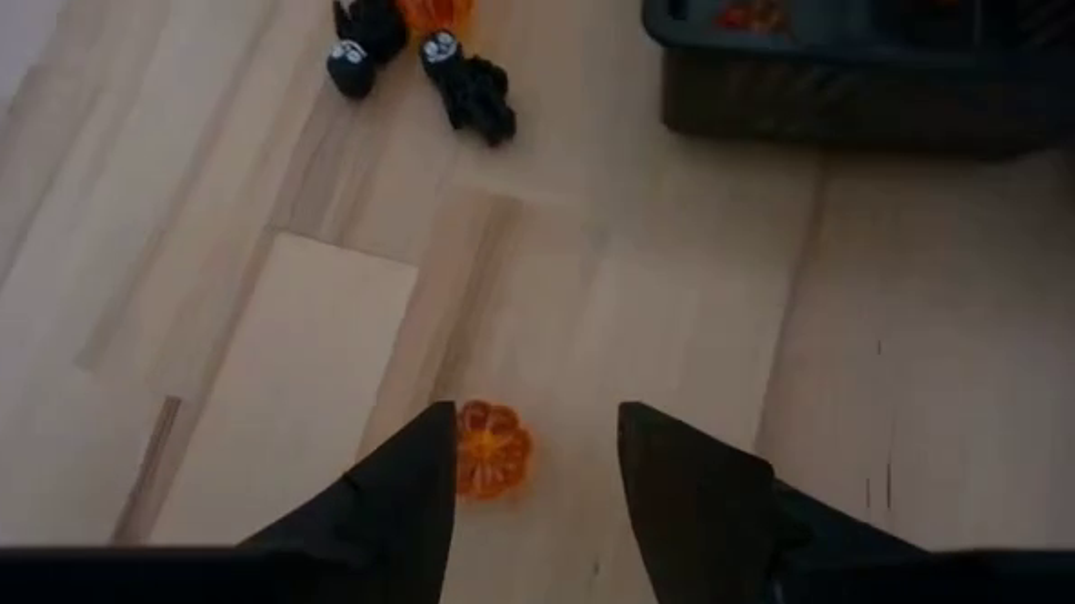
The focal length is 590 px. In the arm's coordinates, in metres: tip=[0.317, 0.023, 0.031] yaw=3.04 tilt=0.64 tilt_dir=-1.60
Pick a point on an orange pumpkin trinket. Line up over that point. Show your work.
Orange pumpkin trinket: pixel (490, 450)
Where the gripper would land: (547, 452)
Offset right in the image ≈ -0.014 m
Offset up in the image ≈ 0.000 m
Image right, in the arm's axes = (cos(yaw), sin(yaw)) = (cos(3.04), sin(3.04)) = (-0.995, 0.101)
Image up, in the arm's axes = (-sin(yaw), cos(yaw)) = (-0.101, -0.995)
Move = offset right · image right + offset up · image up = -0.014 · (-0.995, 0.101) + 0.000 · (-0.101, -0.995) = (0.014, -0.001) m
Goal = tip + move = (0.317, 0.023) + (0.014, -0.001) = (0.331, 0.022) m
Length of the move = √(0.014² + (-0.001)²) = 0.014 m
Lined up already (within 0.02 m)? 0.014 < 0.02, so yes
